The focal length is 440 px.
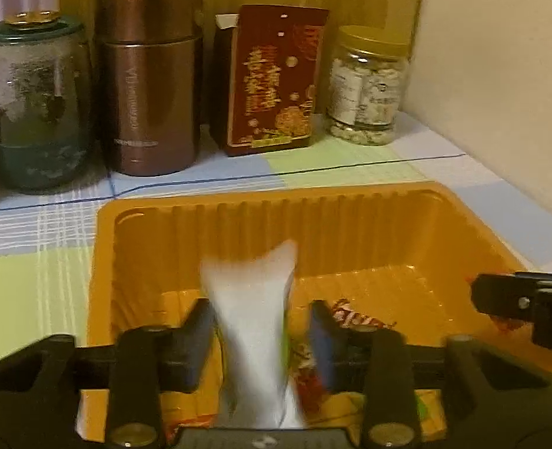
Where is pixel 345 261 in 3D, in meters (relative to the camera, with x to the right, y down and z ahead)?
(0.054, 0.029, 0.339)

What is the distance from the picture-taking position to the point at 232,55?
41.4 cm

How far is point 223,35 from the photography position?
0.423 meters

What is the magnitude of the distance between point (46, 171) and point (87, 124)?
62mm

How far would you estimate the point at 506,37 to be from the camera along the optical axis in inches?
18.35

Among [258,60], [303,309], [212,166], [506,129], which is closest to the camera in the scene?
[303,309]

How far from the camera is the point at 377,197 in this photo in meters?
0.326

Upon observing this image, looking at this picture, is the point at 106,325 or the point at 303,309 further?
the point at 303,309

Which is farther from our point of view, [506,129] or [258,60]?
[506,129]

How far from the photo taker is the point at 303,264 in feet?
1.084

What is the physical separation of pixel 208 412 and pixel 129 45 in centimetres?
31.5

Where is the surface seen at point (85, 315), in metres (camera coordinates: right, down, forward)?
(-0.130, 0.064, 0.278)

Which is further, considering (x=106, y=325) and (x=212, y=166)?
(x=212, y=166)

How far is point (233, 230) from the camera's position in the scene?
30.3 centimetres

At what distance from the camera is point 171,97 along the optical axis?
1.335ft

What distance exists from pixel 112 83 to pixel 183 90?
71 millimetres

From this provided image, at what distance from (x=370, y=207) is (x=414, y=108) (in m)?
0.397

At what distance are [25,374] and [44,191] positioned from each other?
0.360 m

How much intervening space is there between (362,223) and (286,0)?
0.325m

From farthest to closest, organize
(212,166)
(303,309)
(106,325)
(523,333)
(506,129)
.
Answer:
(506,129) → (212,166) → (303,309) → (523,333) → (106,325)

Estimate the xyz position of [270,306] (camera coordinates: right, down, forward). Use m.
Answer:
(-0.002, 0.027, 0.144)

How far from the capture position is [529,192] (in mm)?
489

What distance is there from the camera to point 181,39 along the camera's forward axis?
384 millimetres
